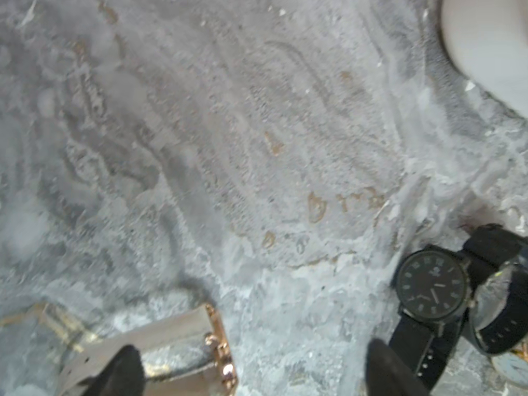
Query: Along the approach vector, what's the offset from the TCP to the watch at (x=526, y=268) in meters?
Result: 0.097 m
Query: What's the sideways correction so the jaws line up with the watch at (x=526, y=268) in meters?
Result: right 0.164 m
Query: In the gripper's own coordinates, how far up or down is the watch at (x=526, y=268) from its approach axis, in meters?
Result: down 0.061 m
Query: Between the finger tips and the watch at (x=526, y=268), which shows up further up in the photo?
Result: the watch at (x=526, y=268)
